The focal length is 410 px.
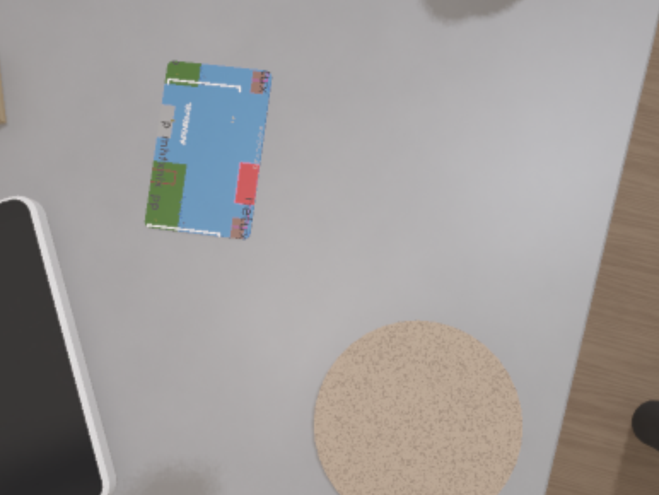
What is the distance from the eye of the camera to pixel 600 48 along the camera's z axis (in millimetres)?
201

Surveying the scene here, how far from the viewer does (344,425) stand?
0.608 feet

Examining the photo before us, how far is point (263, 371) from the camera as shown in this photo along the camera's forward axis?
201mm

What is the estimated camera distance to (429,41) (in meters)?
0.217

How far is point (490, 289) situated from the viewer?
189 millimetres

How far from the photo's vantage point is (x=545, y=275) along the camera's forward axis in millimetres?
185

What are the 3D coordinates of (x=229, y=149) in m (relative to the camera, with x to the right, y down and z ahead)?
(-0.046, -0.046, 0.224)

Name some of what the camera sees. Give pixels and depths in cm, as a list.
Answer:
- card (209, 149): 22.5 cm
- phone (4, 367): 21.5 cm
- coaster (419, 425): 17.9 cm

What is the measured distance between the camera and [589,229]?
186mm

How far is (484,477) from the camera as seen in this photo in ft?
0.556

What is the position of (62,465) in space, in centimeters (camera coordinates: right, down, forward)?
(-12.5, 10.6, 20.1)
